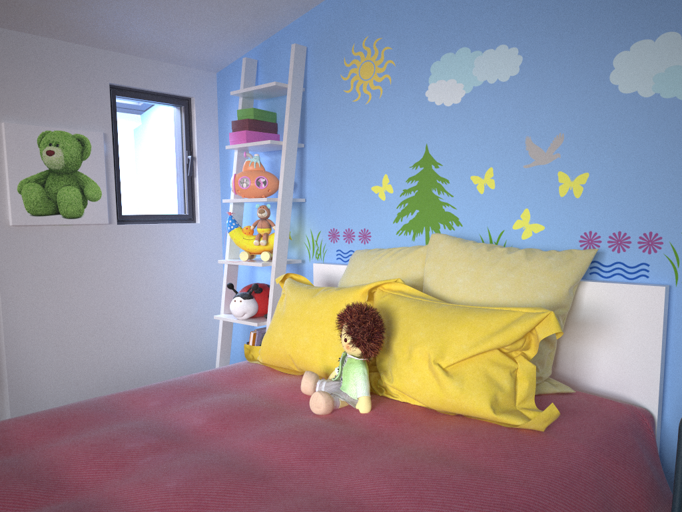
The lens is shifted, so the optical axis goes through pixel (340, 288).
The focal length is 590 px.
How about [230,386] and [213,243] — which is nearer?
[230,386]

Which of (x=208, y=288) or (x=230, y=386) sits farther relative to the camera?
(x=208, y=288)

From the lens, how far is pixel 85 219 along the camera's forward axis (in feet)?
9.29

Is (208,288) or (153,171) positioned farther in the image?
(208,288)

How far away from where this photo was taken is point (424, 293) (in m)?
1.97

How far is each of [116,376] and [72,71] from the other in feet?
4.89

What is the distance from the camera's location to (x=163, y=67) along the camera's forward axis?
3.10 meters

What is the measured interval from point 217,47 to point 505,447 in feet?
8.18

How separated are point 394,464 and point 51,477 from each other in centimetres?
78

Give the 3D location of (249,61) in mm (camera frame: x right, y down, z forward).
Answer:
(-475, -1176, 3060)

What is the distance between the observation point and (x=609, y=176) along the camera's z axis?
2018 millimetres

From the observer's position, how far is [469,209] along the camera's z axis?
93.7 inches

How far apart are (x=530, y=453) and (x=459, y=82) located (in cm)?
151

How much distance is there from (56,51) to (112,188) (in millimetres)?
652

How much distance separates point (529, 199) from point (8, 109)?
7.29 feet

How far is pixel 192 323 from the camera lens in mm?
3352

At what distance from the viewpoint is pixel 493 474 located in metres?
1.35

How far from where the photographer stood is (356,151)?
2.74 meters

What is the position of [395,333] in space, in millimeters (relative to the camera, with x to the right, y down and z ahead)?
(170, 140, 1826)

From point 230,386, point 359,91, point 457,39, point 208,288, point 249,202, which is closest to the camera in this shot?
point 230,386

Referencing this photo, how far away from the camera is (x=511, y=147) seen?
224 cm

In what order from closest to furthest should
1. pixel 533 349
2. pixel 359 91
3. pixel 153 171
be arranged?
pixel 533 349 → pixel 359 91 → pixel 153 171

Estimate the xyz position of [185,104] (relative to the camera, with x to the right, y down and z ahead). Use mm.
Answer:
(-858, -1015, 3255)
